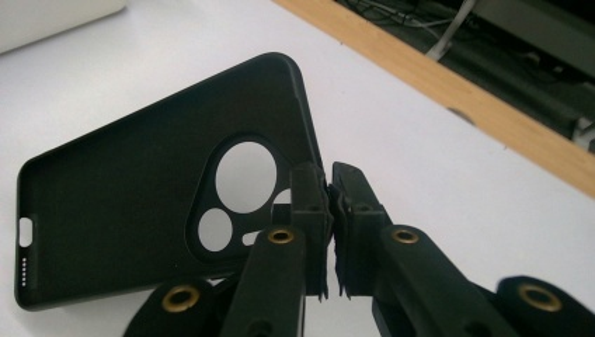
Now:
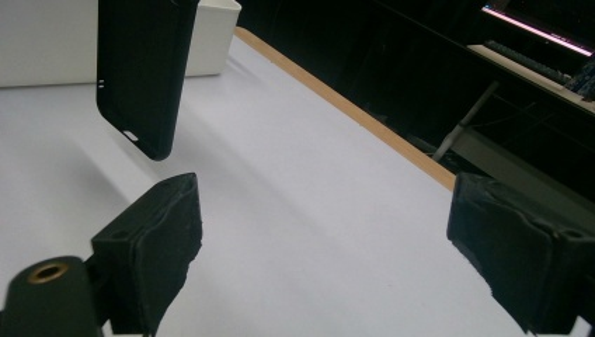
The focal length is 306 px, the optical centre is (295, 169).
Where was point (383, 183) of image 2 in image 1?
[376, 138]
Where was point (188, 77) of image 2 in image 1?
[73, 29]
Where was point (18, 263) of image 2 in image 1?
out of view
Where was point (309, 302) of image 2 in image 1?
out of view
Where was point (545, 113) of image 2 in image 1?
out of view
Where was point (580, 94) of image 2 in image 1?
out of view
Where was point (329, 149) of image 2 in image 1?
hidden
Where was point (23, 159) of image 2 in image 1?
out of view
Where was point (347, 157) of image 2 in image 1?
[322, 109]
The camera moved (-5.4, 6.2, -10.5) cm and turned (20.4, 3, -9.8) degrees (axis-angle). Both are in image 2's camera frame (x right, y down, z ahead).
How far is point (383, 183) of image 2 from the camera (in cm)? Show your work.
Same point in image 1: (376, 138)
Lens distortion: small
Without the rotation = (376, 138) rotated by (-20.4, -3, 9.8) degrees = (356, 261)
Parallax in y = 261 - 183 = 78 px
Pixels from centre = 261 - 169 = 92 px
Depth = (focal length * move down - pixels from centre * move ahead) / parallax = (306 * 6.2 - 92 * (-10.5)) / 78 = (1897.2 - (-966)) / 78 = 2863.2 / 78 = 36.7 cm
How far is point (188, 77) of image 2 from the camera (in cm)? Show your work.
Same point in image 1: (73, 29)
Lens distortion: small
Without the rotation = (73, 29) rotated by (-20.4, -3, 9.8) degrees = (90, 110)
Parallax in x = 90 - 188 = -98 px
Pixels from centre = 90 - 295 = -205 px
Depth = (focal length * move right - pixels from centre * move ahead) / parallax = (306 * (-5.4) - (-205) * (-10.5)) / (-98) = (-1652.4 - 2152.5) / (-98) = -3804.9 / (-98) = 38.8 cm
